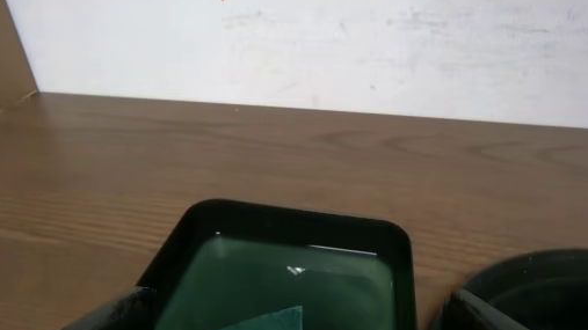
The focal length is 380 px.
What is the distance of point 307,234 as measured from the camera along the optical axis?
1.080ft

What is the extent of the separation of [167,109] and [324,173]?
11.87 inches

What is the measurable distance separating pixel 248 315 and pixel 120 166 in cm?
27.8

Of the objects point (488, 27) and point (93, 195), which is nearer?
point (93, 195)

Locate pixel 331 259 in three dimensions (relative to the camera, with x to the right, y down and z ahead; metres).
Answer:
(0.032, 0.082, 0.323)

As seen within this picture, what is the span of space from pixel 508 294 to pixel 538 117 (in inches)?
15.31

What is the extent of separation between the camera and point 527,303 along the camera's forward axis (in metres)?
0.28

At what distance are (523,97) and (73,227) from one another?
609 millimetres

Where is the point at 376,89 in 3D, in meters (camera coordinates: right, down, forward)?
(0.125, -0.114, 0.576)

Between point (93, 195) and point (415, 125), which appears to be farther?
point (415, 125)

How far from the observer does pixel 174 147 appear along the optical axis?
0.50 metres

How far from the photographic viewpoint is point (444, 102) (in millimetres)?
574

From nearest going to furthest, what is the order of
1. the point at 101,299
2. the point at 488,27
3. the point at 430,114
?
the point at 101,299 → the point at 488,27 → the point at 430,114

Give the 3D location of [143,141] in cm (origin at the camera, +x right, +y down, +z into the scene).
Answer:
(-20.4, -3.1, 51.3)

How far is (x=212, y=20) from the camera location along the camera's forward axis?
55.3 centimetres

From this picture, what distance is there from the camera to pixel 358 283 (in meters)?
0.30

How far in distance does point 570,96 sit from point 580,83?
0.068ft

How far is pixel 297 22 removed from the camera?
53.9cm

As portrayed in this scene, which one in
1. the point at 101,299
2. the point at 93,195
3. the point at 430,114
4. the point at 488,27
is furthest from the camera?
the point at 430,114

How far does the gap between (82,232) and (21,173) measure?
0.16m

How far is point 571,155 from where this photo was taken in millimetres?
494

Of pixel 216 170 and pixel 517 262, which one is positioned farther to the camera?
pixel 216 170

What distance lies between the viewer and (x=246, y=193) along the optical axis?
16.21 inches
